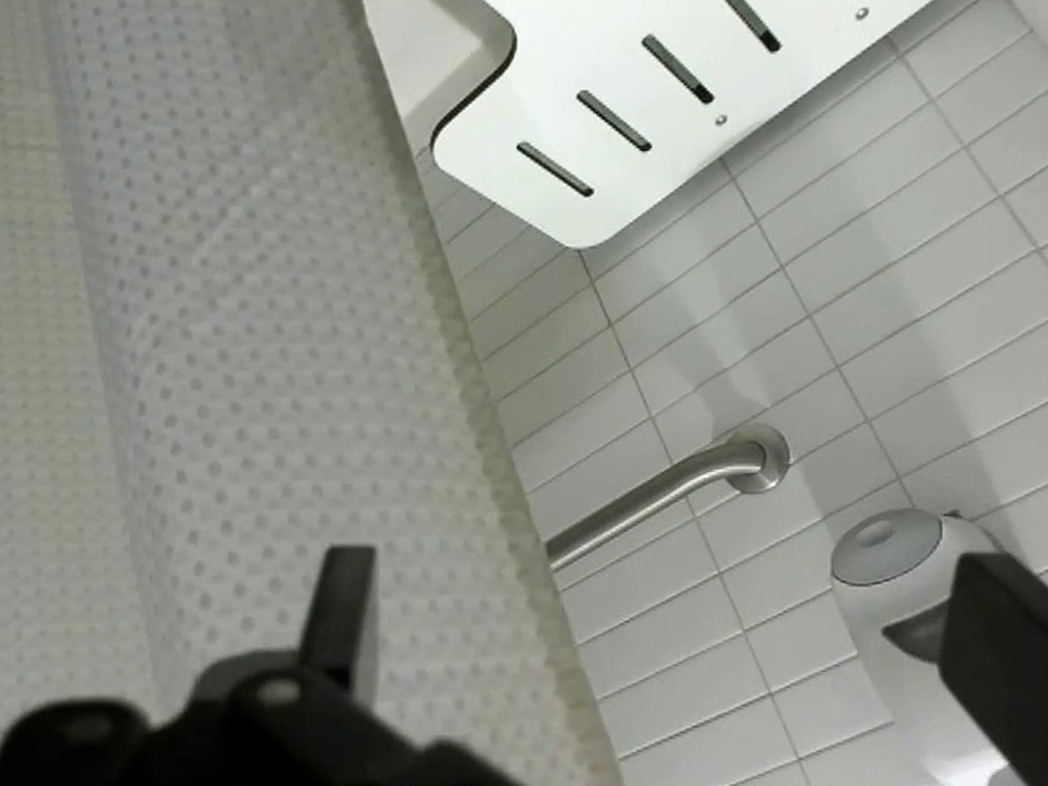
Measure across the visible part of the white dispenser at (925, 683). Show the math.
Real span ≈ 25.3 cm
Edge pixels: (911, 508), (934, 779)
Span in pixels = √((934 − 911)² + (779 − 508)²) = 272 px
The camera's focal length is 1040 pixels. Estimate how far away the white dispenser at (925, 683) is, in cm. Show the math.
Depth = focal length × real span / span in pixels = 1040 × 25.3 / 272 = 96.7 cm
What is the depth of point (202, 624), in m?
0.27
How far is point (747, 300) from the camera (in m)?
1.30
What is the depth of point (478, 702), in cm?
28.5
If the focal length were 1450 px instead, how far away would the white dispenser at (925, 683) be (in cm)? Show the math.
Depth = focal length × real span / span in pixels = 1450 × 25.3 / 272 = 134.9 cm
